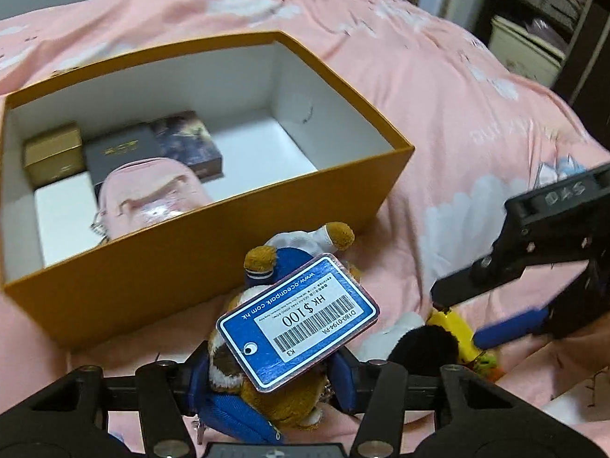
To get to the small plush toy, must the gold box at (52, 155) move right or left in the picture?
Right
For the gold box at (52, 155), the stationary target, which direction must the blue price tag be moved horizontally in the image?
Left
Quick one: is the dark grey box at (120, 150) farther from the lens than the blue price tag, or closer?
Farther
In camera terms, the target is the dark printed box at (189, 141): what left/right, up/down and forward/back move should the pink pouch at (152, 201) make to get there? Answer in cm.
0.5 centimeters to the right, 7.7 centimeters up, 8.4 centimeters forward
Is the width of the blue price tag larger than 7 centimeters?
No
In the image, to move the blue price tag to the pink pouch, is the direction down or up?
Up
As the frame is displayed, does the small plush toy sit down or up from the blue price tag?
Down
